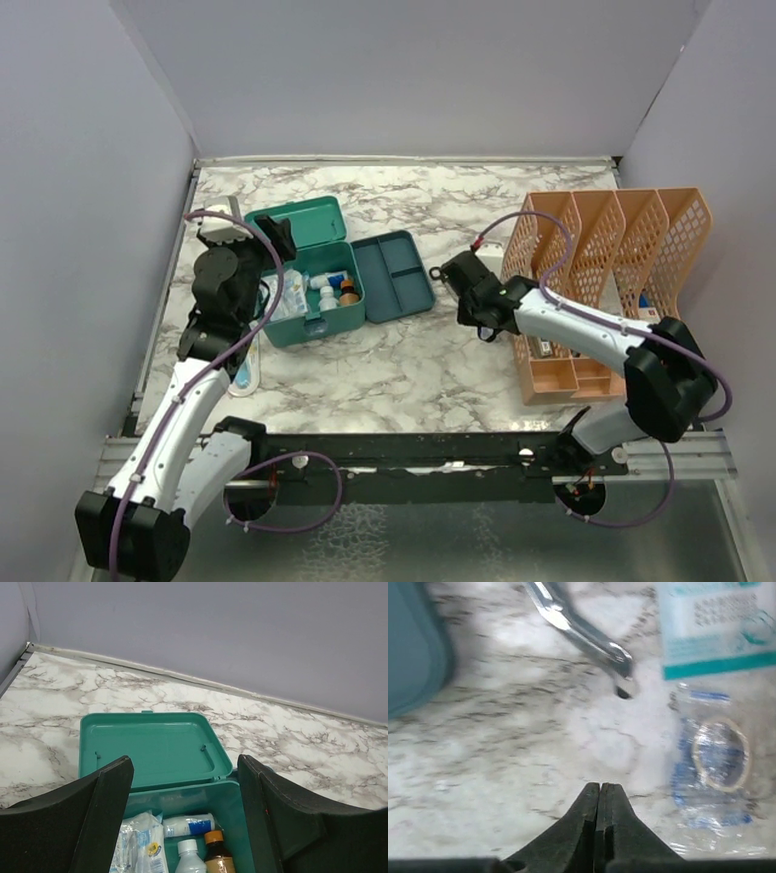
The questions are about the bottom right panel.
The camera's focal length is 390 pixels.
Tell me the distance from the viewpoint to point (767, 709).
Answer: 19.1 cm
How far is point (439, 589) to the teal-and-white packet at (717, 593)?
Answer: 13.3 cm
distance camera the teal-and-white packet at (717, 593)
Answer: 18.2 cm
